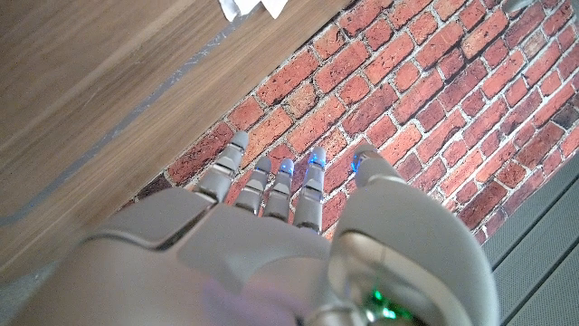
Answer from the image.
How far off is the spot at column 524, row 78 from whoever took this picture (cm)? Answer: 65.7 cm
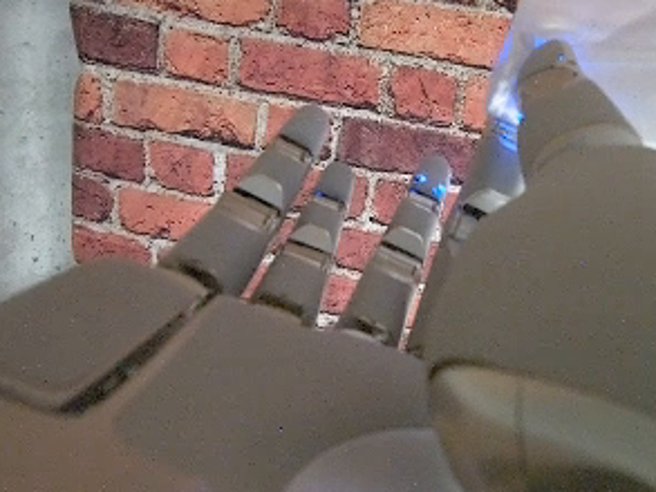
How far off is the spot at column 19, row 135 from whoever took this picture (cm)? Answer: 75.4 cm
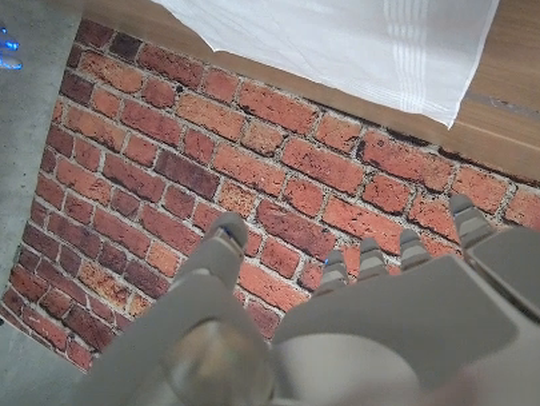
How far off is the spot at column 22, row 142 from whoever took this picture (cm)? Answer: 98.2 cm
